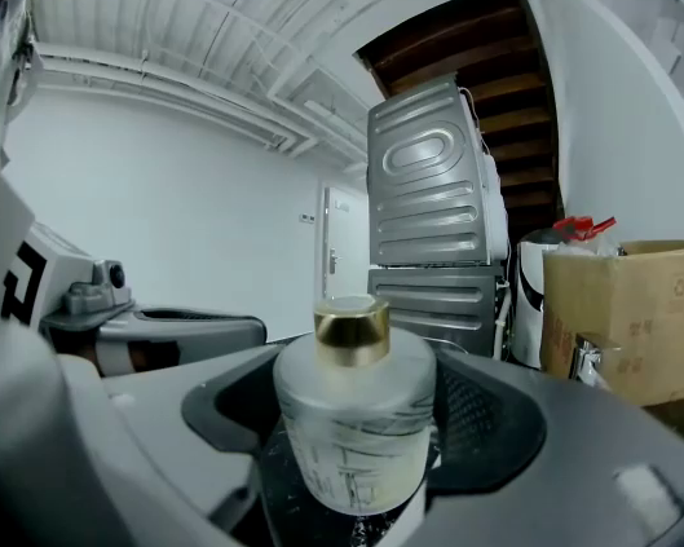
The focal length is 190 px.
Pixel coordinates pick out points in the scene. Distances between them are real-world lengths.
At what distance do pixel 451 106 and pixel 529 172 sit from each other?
1374mm

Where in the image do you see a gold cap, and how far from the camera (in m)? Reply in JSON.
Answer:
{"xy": [352, 327], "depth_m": 0.064}

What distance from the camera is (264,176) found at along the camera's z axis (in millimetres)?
1846

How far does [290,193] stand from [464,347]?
7.103 ft

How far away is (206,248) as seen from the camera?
4.980 feet

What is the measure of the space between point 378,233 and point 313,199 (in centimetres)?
178.9

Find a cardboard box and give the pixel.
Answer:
(652, 311)

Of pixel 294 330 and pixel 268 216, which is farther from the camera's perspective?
pixel 294 330

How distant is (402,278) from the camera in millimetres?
714

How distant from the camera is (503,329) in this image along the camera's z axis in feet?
1.585

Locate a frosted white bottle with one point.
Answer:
[356,426]

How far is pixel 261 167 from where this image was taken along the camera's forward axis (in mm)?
1808

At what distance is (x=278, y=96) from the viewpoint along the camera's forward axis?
1192 millimetres

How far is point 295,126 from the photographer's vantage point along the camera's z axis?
5.008 feet

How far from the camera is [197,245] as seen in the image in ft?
4.790

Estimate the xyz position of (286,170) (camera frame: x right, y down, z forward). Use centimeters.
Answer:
(-65.9, -117.5, 202.1)

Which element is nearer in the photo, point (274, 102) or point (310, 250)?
point (274, 102)

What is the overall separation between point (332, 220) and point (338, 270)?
2.238 feet

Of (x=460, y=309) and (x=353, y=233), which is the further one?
(x=353, y=233)

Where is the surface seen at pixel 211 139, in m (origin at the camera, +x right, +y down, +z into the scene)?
(-1.259, -1.218, 1.401)
